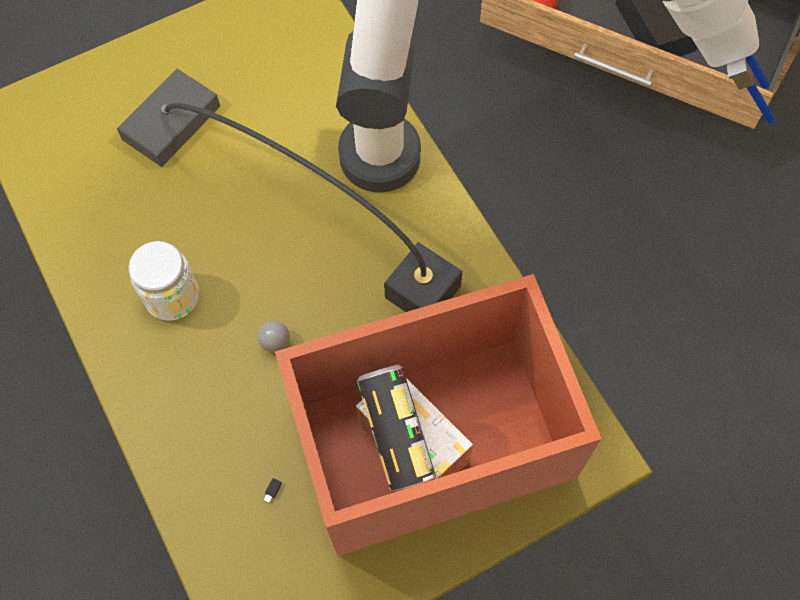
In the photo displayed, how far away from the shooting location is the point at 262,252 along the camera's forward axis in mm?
1360

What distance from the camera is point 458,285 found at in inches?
51.93

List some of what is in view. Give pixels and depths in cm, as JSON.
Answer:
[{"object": "can", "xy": [396, 428], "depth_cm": 111.6}, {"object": "ball", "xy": [273, 336], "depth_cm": 127.1}]

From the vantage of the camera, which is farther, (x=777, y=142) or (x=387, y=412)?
(x=777, y=142)

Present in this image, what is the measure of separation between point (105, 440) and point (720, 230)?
53.54 inches

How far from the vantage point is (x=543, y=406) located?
124.3 centimetres

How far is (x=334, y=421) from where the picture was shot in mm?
1264

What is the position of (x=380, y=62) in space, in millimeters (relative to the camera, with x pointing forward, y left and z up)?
(1163, 22, 268)

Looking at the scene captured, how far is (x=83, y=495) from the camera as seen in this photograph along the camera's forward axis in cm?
201.3

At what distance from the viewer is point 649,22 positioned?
6.664 feet

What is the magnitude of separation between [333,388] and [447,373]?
14.6cm

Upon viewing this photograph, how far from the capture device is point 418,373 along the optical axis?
4.223ft

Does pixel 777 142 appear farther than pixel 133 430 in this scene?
Yes

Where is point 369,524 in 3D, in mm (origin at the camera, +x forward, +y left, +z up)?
(1099, 32, -239)

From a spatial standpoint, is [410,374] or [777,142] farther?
[777,142]

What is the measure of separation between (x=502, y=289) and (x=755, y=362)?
1145 millimetres

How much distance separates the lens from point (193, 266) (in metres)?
1.353

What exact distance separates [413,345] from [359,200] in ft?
0.610
